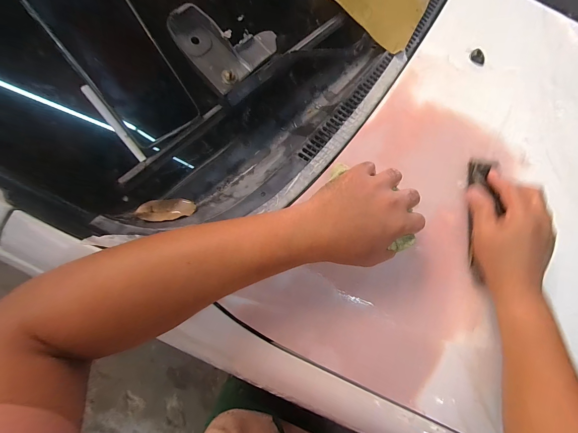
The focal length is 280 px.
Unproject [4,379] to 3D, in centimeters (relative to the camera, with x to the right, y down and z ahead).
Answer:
(-19.0, 10.9, 18.9)

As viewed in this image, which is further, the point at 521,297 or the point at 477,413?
the point at 477,413

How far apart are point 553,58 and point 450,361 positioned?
0.51 m

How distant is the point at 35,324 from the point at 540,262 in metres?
0.49

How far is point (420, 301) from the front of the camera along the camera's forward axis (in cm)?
36.0

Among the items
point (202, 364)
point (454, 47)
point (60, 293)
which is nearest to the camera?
point (60, 293)

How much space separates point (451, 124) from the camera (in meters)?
0.40

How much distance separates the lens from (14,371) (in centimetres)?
19.3

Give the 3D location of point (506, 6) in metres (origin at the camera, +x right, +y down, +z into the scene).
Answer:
(0.344, -0.333, 0.447)

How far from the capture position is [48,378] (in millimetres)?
205

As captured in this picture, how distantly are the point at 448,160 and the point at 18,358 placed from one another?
49.0 cm

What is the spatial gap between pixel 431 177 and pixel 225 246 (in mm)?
300

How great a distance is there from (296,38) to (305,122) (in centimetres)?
11.3

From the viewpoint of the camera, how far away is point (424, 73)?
39.8 centimetres

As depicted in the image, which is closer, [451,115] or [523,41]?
[451,115]

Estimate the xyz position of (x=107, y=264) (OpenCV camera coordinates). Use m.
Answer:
(-0.146, 0.039, 0.227)

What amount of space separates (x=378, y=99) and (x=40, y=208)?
0.41 metres

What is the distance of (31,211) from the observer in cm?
26.5

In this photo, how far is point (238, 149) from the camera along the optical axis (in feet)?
1.16

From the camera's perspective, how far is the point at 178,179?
0.33m

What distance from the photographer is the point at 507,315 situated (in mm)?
318

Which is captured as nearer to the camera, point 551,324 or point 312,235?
point 312,235

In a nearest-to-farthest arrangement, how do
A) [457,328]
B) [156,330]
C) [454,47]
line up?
[156,330] → [457,328] → [454,47]
